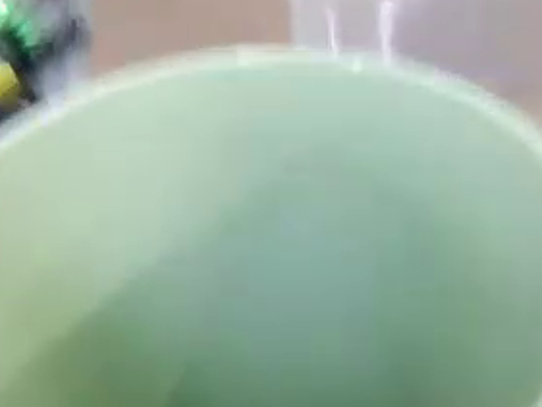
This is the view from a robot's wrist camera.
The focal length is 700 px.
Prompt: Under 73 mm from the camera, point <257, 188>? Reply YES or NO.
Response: NO

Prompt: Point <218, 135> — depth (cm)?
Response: Estimated at 11.7 cm.

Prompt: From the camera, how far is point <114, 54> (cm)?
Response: Roughly 54.9 cm from the viewpoint.

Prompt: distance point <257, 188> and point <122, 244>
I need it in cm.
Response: It comes to 2.5 cm.

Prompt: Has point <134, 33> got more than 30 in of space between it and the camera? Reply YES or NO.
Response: NO

